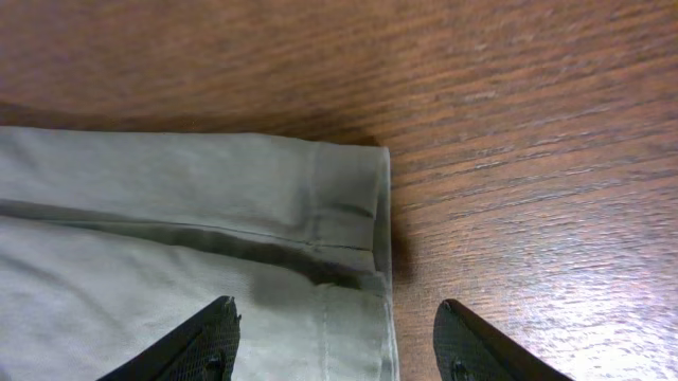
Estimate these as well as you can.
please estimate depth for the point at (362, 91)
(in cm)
The range from the camera to the point at (362, 91) is 10.4cm.

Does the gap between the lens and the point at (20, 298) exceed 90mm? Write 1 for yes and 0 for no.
1

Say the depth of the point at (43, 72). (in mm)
The distance from the camera to the point at (43, 72) is 120mm.

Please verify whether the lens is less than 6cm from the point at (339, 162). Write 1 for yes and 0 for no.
0

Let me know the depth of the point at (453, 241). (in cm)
From the viewpoint of this photo, the point at (453, 241) is 10.8cm away.

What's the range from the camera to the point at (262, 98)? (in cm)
The distance between the lens and the point at (262, 98) is 10.9cm.

